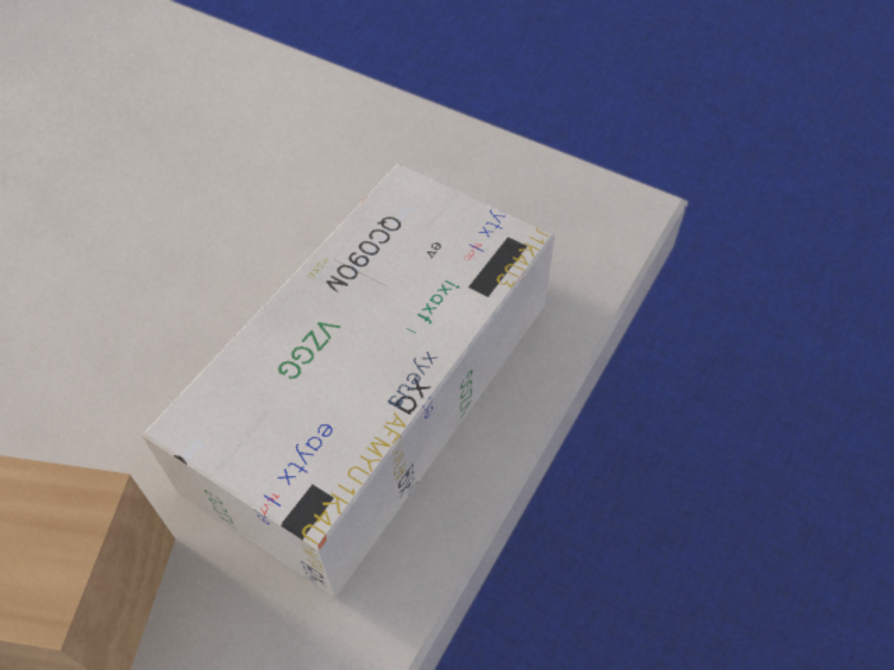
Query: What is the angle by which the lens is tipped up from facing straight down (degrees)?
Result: 34
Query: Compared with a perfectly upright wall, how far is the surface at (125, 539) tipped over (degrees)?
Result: 0
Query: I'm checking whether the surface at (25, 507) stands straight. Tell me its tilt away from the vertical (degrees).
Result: 90
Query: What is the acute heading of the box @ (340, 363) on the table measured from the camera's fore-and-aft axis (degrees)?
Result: 33
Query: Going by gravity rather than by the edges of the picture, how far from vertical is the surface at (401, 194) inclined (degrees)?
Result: 90
